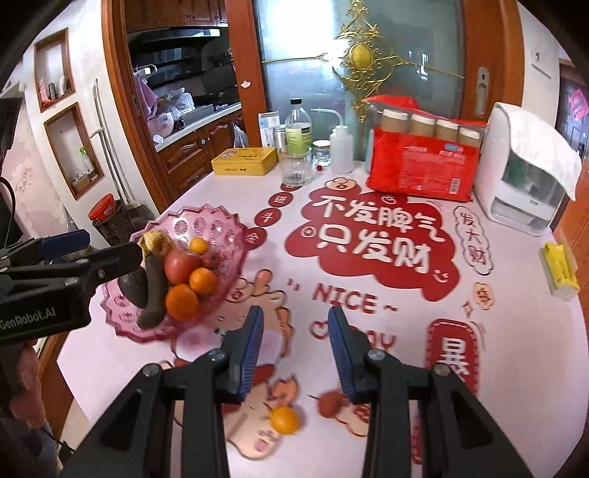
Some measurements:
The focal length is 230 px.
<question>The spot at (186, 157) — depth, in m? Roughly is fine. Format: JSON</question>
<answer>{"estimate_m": 1.33}</answer>
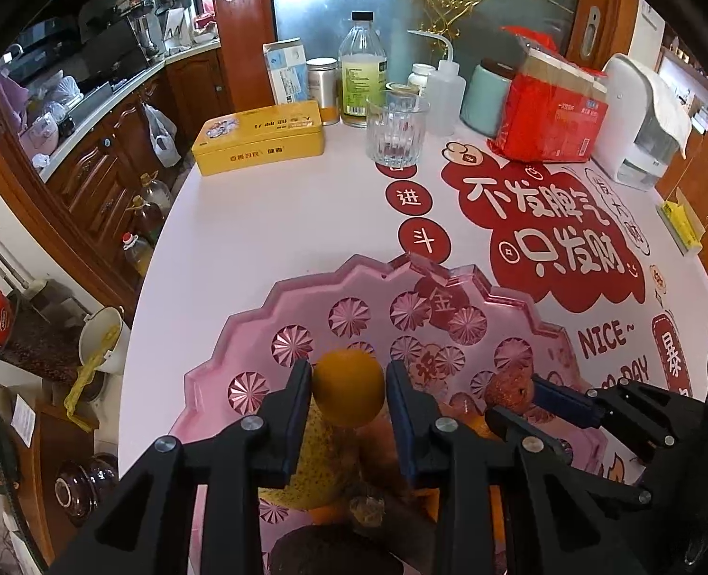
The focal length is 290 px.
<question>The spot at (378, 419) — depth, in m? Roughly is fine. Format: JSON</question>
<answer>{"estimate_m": 0.15}</answer>
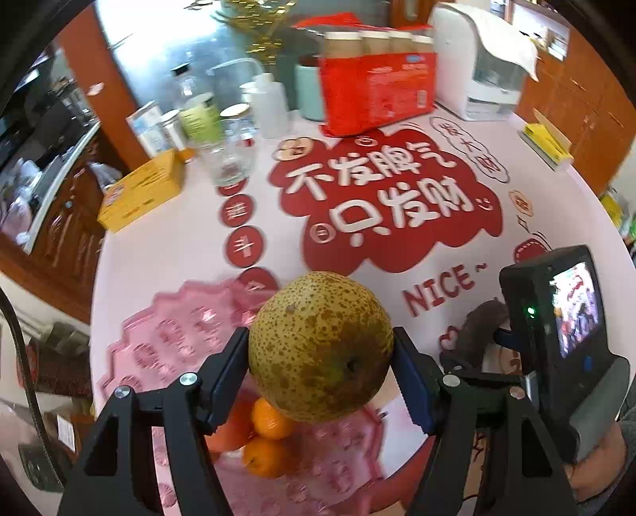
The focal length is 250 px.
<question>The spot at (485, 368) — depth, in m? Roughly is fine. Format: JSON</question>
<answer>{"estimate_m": 0.20}</answer>
